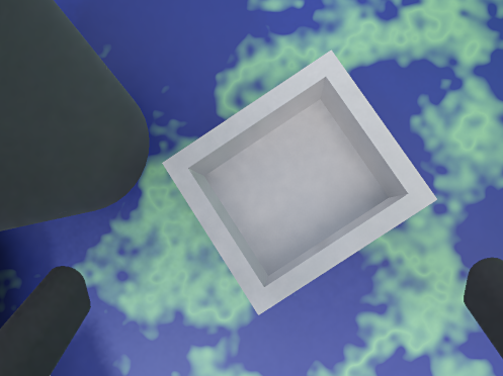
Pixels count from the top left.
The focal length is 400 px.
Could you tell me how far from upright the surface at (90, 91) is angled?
7°
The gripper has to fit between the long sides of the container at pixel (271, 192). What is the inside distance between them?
0.05 meters
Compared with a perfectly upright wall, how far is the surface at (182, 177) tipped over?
90°
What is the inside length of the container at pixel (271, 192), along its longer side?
0.06 meters
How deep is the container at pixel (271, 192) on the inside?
0.03 meters
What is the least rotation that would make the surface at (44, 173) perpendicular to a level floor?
7°
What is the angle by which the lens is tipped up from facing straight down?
7°
